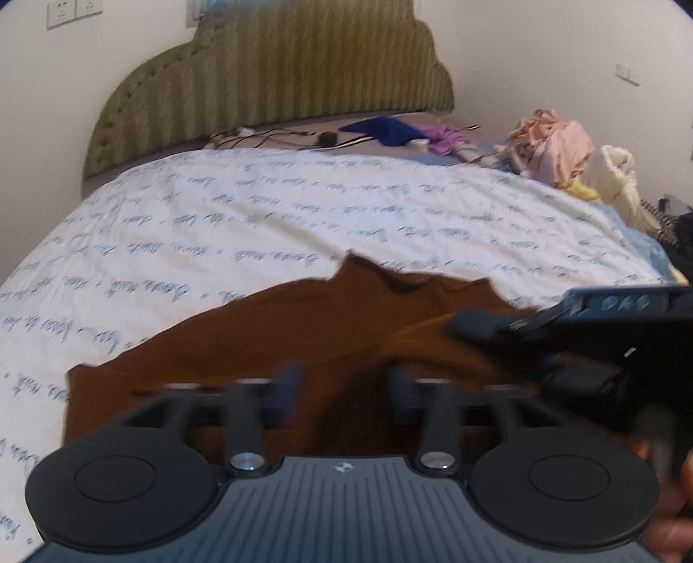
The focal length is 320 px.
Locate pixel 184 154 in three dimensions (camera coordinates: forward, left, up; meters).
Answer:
(0.554, 0.317, 0.264)

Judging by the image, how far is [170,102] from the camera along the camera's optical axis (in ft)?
2.437

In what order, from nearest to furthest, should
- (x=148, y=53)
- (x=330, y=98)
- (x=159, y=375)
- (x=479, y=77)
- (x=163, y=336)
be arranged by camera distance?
(x=159, y=375) → (x=163, y=336) → (x=148, y=53) → (x=330, y=98) → (x=479, y=77)

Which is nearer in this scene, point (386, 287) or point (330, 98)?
point (386, 287)

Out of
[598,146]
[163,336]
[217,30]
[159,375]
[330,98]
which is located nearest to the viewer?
[159,375]

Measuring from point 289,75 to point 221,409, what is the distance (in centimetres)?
121.8

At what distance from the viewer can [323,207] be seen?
18.08 inches

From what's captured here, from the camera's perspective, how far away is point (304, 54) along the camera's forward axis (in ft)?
3.189

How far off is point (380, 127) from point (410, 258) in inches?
30.21

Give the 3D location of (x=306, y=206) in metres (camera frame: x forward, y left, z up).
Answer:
(0.454, 0.053, 0.116)

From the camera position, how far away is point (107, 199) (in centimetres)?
45.2

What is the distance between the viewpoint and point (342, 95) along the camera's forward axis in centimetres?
121.9

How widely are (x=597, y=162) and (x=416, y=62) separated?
47.61 inches

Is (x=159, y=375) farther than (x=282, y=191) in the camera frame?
No

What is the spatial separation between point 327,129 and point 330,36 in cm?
41.3

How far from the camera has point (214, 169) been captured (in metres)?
0.509

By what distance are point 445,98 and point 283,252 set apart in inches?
80.20

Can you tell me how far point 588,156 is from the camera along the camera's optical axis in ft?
2.559

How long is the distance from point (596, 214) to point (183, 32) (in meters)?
1.196

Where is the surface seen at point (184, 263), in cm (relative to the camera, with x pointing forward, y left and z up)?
(32.0, 17.1, 2.6)

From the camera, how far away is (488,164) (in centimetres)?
96.4

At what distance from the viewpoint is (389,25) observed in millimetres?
1151

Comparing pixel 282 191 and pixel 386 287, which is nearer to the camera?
pixel 386 287
